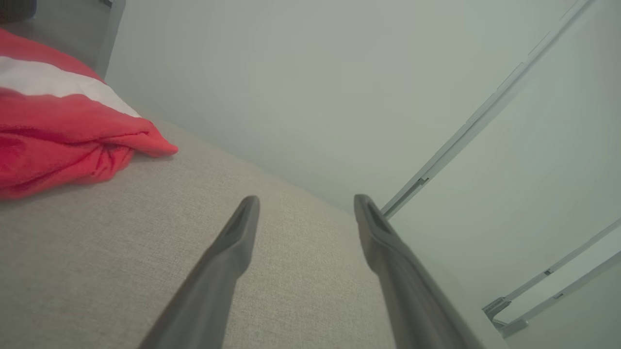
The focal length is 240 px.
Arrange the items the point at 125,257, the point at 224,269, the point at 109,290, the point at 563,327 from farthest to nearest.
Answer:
the point at 563,327 → the point at 125,257 → the point at 109,290 → the point at 224,269

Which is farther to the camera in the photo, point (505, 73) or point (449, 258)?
point (449, 258)

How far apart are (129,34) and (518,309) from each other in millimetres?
1867

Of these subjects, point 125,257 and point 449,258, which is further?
point 449,258

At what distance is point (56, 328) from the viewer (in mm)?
134

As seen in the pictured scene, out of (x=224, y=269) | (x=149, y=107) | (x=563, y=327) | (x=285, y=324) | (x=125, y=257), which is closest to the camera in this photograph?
(x=224, y=269)

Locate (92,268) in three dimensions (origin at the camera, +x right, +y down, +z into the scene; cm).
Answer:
(-16.0, 6.1, 16.8)

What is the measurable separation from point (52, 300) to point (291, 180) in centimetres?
65.4

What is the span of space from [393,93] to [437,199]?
441mm

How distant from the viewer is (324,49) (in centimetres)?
59.9

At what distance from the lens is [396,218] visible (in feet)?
2.98

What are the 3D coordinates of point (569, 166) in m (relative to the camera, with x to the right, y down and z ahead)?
(0.938, -0.067, 0.817)

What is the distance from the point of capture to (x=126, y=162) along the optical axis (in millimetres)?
254

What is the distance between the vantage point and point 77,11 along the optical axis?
1480mm

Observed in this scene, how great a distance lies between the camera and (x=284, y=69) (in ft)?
2.01

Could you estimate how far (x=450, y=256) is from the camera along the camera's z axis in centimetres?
102.5

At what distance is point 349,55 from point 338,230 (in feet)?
1.49

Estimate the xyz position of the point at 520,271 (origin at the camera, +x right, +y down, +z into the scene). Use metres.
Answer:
(1.001, 0.411, 1.095)

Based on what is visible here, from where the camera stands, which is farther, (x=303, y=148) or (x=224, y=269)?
(x=303, y=148)

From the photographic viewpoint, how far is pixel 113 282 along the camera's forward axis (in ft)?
0.56

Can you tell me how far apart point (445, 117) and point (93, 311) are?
847 millimetres

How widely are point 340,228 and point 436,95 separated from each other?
52.0 cm

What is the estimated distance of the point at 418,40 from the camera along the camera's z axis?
0.61m
